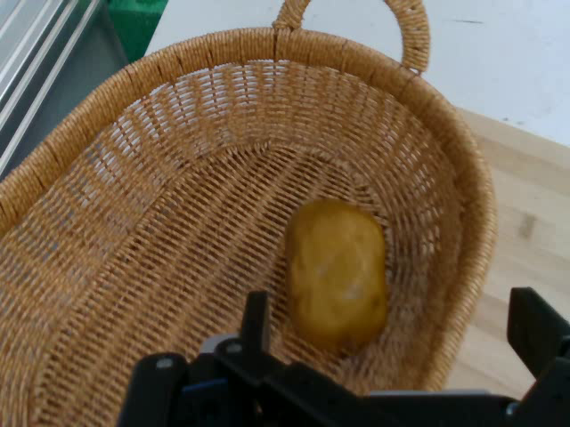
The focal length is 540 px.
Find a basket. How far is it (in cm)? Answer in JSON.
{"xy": [134, 231], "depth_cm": 37.1}
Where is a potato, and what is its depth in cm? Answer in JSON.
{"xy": [337, 273], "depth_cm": 28.9}
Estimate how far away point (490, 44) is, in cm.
46.7
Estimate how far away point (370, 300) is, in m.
0.287
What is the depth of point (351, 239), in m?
0.299
